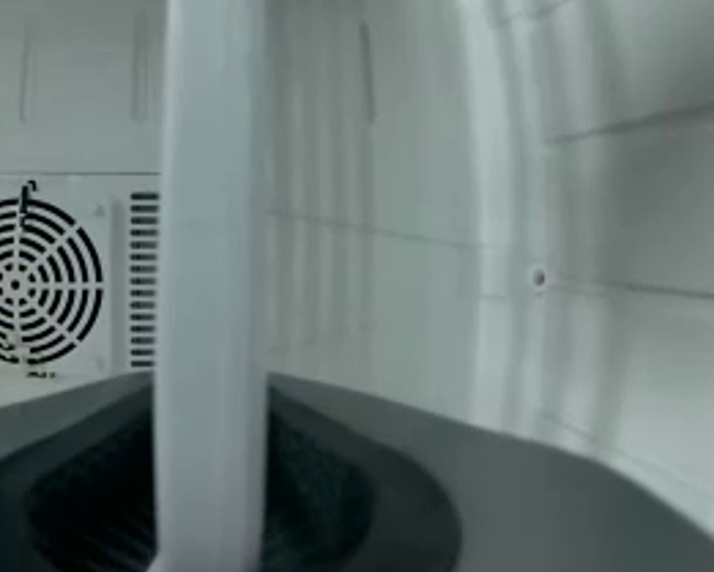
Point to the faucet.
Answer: No faucet in view, so I can't say.
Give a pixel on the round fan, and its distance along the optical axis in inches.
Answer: column 23, row 280, 5.9 inches
